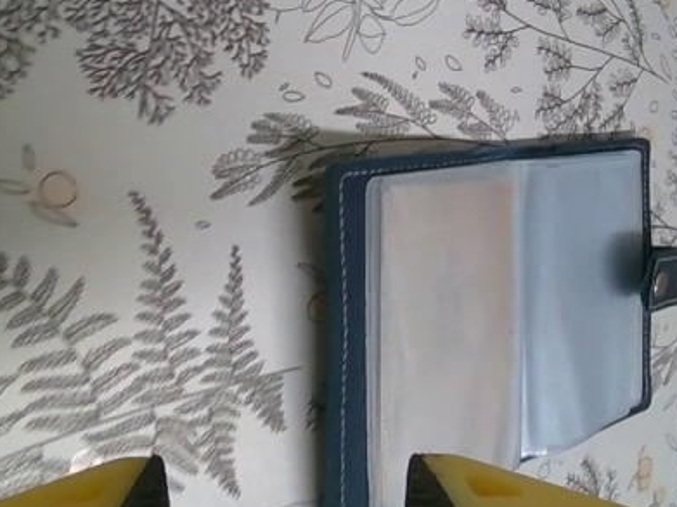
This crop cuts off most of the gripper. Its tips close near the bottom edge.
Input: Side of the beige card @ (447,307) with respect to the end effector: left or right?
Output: Going by the photo, right.
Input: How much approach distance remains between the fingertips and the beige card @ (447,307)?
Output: Around 0.090 meters forward.
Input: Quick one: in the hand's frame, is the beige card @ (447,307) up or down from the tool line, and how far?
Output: Go 0.026 meters down.
